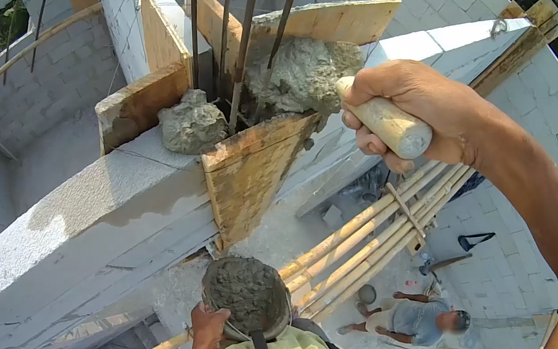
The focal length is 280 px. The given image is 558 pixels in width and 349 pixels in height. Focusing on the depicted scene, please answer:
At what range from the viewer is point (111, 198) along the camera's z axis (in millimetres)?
291

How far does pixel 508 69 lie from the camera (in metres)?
1.55

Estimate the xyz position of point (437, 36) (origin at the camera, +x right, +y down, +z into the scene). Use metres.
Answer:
(0.388, -0.357, 0.559)

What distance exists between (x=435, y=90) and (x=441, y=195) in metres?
2.02

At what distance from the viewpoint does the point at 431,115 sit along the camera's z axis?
0.16 meters

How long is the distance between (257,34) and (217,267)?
22.09 inches

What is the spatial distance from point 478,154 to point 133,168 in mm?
353

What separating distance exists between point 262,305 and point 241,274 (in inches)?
4.38

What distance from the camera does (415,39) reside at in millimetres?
528

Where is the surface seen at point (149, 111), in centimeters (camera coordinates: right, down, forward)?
(-16.0, -7.9, 31.4)

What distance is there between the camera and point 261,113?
1.240 ft

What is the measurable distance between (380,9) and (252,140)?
0.31m

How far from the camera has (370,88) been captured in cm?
19.8

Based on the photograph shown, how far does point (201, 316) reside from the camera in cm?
50.8

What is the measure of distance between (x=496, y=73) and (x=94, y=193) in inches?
100.11

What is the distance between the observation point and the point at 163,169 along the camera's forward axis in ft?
1.04

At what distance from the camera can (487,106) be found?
152 mm

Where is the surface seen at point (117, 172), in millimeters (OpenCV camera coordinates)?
(-199, -5, 303)
